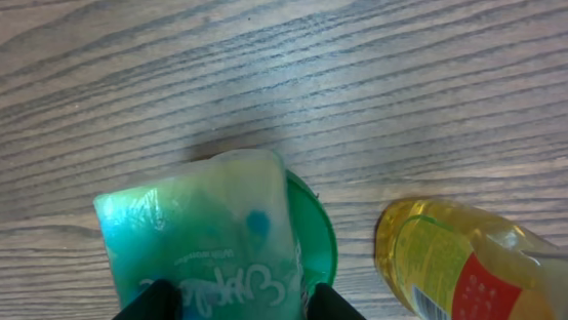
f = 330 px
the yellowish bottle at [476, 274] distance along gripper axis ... 0.7 inches
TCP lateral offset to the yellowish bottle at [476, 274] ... right 3.2 inches
